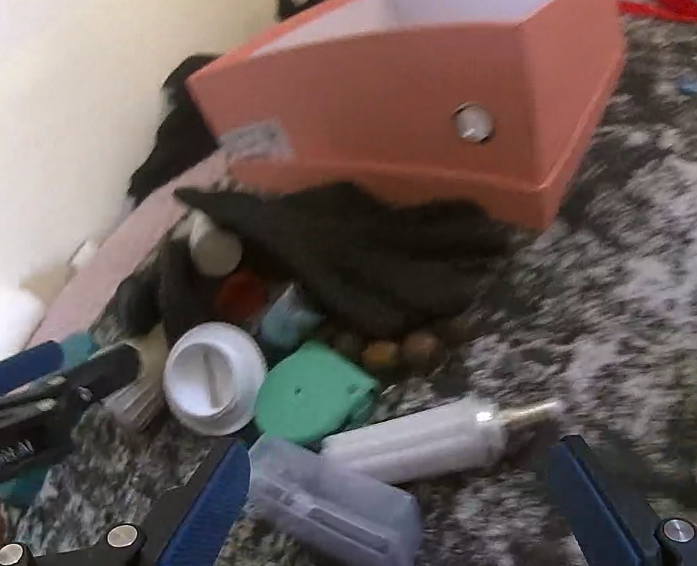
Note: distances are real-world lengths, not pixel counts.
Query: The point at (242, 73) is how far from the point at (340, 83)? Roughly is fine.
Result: About 106 millimeters
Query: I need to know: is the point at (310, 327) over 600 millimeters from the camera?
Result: Nope
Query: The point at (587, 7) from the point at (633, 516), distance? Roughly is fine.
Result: About 364 millimeters
